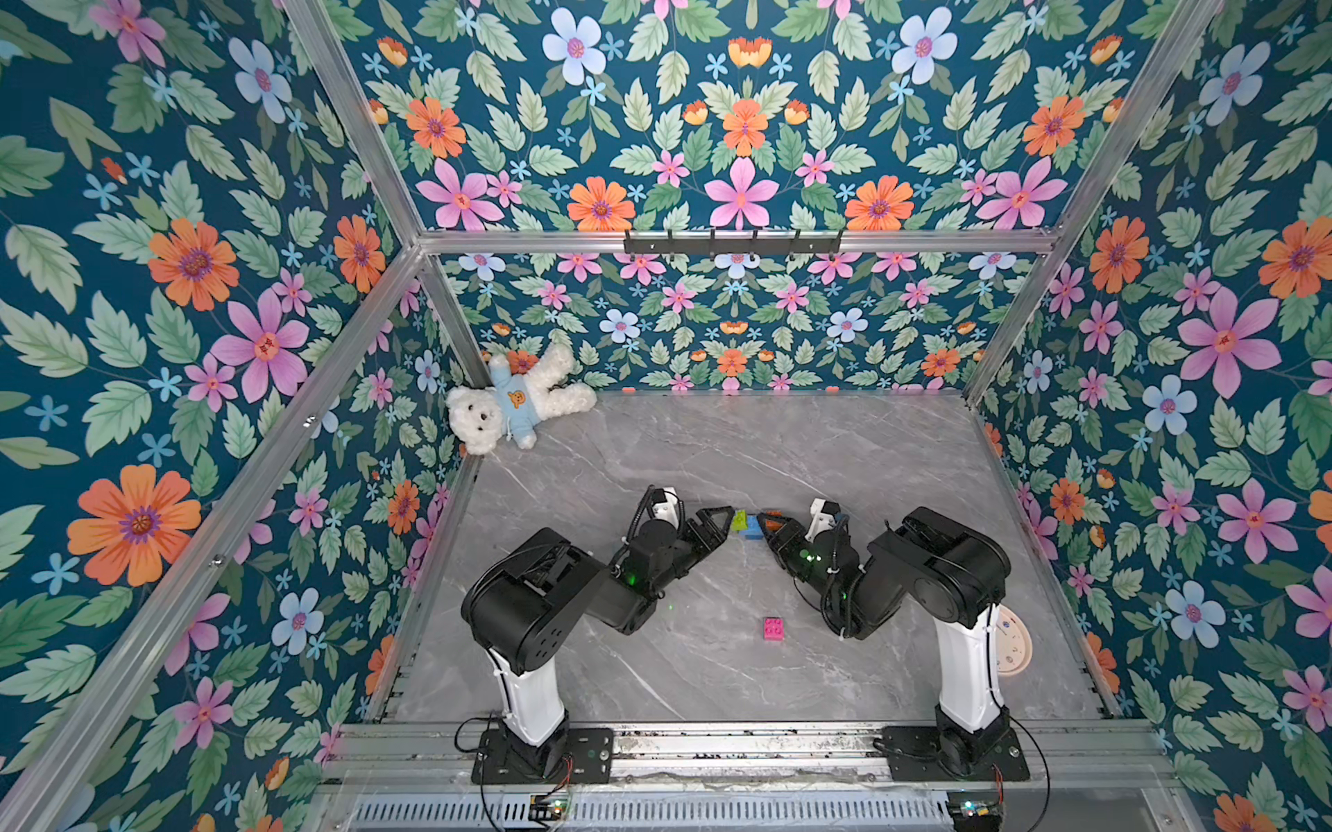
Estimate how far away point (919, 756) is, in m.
0.746
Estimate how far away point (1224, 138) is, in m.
0.667
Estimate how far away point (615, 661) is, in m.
0.845
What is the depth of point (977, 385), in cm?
121.8
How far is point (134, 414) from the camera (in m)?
0.507
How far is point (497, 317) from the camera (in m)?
1.099
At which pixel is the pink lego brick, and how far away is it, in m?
(775, 628), 0.857 m
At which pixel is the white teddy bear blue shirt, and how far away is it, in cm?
(510, 406), 109.9 cm
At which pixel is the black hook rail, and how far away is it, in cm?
(756, 245), 92.9 cm
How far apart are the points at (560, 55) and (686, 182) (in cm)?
25.3
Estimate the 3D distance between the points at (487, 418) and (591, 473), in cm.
24.3
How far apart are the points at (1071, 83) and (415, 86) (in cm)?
99.0
